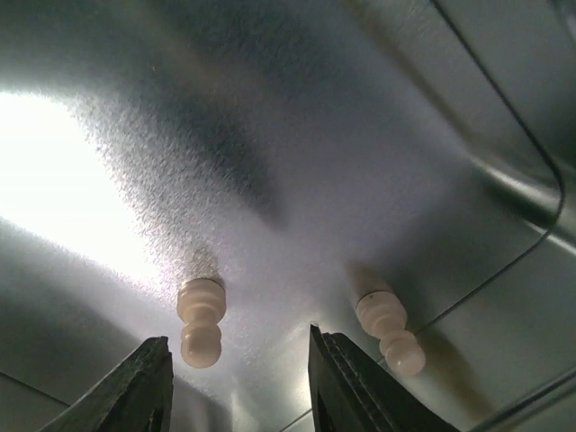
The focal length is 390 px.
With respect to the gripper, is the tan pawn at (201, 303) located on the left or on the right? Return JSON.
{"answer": "left"}

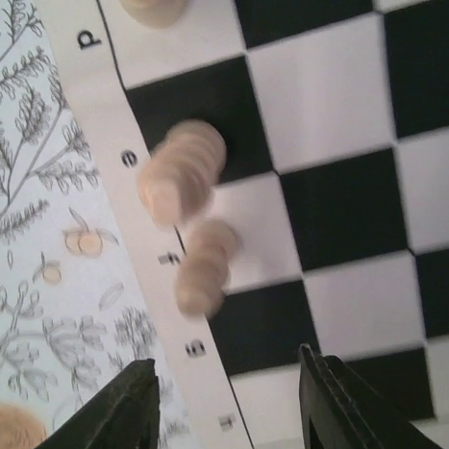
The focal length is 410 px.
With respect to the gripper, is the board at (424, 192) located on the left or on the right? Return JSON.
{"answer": "right"}

